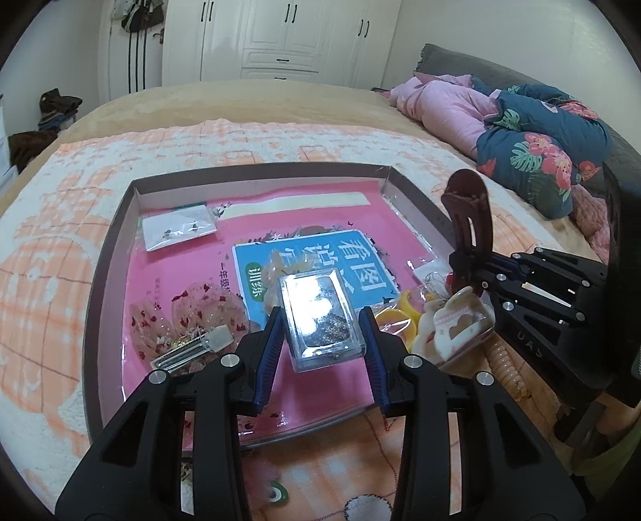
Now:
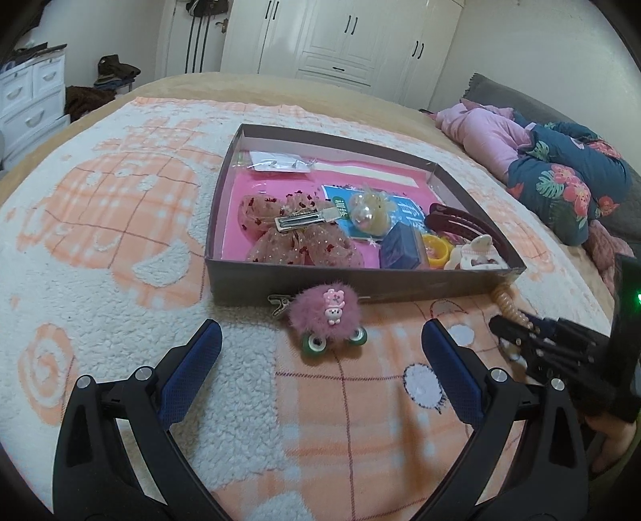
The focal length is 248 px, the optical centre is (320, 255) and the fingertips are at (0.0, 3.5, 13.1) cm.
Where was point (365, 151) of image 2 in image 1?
[293, 173]
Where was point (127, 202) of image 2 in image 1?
[37, 323]
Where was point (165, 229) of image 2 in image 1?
[71, 359]
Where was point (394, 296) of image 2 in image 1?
[326, 424]
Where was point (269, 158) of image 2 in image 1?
[163, 227]
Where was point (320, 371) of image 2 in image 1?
out of view
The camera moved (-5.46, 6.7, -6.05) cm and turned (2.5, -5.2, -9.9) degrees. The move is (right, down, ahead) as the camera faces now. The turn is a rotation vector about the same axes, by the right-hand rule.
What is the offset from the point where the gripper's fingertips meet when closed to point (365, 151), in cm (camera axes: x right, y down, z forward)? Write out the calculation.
Match in image 1: (293, 173)
Lens distortion: too large to triangulate
Depth ≈ 31.9 cm
Right of the camera ≈ 6.4 cm
Down from the camera ≈ -14.4 cm
Offset = (right, down, depth) - fingertips = (6.4, -14.4, 31.9) - (0.0, 3.5, 13.1) = (6.4, -17.9, 18.8) cm
Would closing now pinch that exact spot? no
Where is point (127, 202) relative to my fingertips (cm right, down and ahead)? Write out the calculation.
Match in image 1: (37, 323)
Lens distortion: too large to triangulate
Depth ≈ 17.0 cm
Right of the camera ≈ -17.4 cm
Down from the camera ≈ -4.7 cm
Offset = (right, down, depth) - fingertips = (-17.4, -4.7, 17.0) - (0.0, 3.5, 13.1) = (-17.4, -8.2, 3.9) cm
Would closing now pinch that exact spot? no
